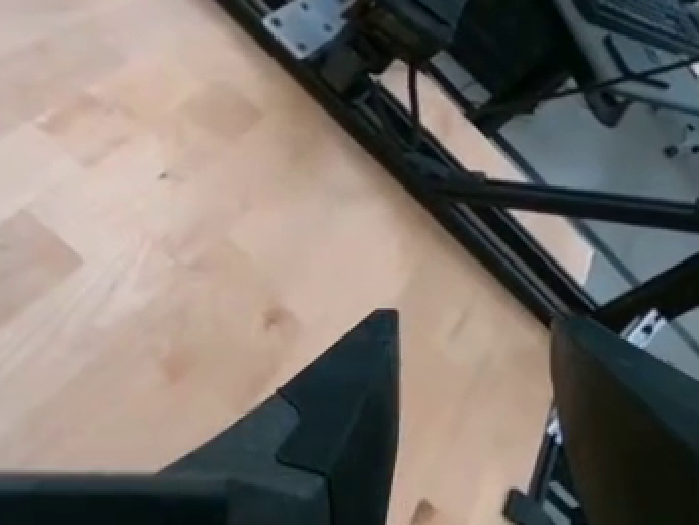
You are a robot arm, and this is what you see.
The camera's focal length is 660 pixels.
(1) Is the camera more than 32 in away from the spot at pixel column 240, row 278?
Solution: no
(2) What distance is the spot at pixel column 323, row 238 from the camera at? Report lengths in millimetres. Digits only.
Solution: 549
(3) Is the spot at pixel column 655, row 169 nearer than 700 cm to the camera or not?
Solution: yes
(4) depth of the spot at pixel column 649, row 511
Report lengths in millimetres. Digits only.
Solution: 69
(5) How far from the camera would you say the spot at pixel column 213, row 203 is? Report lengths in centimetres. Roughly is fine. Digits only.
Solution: 50
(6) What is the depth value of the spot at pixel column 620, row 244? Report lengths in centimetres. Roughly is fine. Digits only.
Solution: 273
